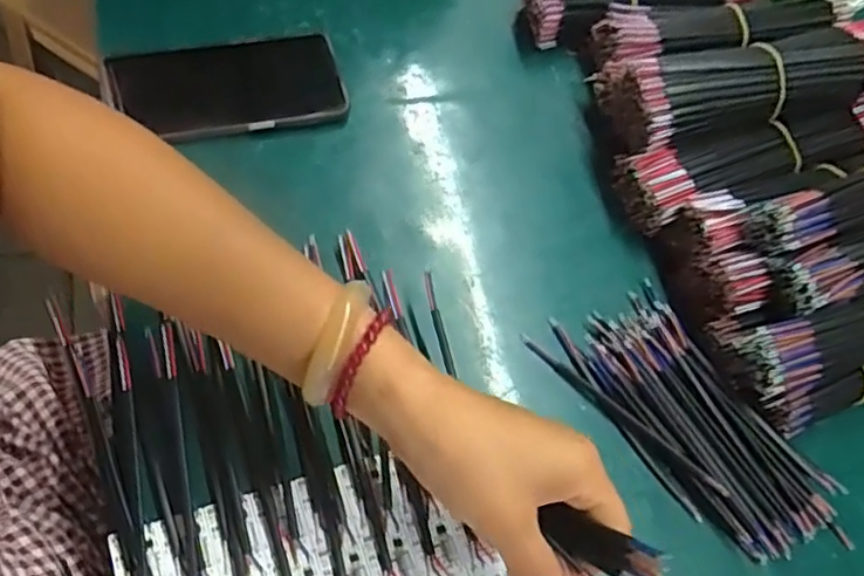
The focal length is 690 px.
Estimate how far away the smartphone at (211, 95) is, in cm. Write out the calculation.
Edge pixels: (113, 103), (341, 78)
Actual size across the line of sight ≈ 16.0 cm
Size in the image = √((341 − 113)² + (103 − 78)²) = 229 px
Distance from the camera = focal length × actual size ÷ size in the image = 690 × 16.0 ÷ 229 = 48.2 cm
